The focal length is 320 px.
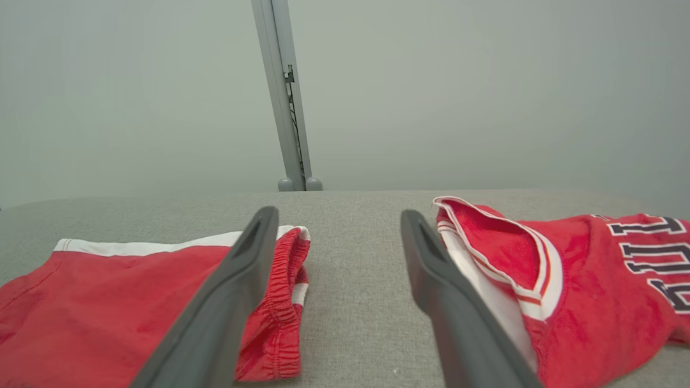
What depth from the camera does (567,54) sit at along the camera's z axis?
572 millimetres

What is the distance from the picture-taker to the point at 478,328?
67 mm

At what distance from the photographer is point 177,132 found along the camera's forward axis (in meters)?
0.742

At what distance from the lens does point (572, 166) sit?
0.677 meters

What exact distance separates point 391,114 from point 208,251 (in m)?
0.490

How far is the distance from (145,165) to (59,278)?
1.885 feet

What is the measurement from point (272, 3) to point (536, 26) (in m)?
0.483

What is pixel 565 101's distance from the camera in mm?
613

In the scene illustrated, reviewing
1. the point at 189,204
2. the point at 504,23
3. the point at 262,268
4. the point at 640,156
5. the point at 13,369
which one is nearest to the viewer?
the point at 262,268

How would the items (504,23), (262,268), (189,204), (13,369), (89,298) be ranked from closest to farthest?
(262,268) → (13,369) → (89,298) → (189,204) → (504,23)

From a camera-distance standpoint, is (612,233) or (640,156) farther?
(640,156)

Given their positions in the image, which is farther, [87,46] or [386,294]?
[87,46]

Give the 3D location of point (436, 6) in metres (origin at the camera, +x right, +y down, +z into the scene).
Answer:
(0.162, -0.333, 0.559)

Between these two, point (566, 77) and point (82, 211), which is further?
point (566, 77)

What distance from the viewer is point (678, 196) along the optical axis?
68.2 centimetres

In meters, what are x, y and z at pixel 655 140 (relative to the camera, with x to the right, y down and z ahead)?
(0.637, -0.109, 0.628)

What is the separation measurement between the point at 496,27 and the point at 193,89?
620 mm

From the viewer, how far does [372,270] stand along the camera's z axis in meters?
0.304

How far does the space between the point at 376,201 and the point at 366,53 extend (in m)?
0.331

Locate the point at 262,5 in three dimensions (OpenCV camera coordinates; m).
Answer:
(-0.156, -0.355, 0.589)

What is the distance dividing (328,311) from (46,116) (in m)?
0.929

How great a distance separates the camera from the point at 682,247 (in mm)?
242

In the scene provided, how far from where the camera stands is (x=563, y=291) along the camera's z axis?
9.25 inches
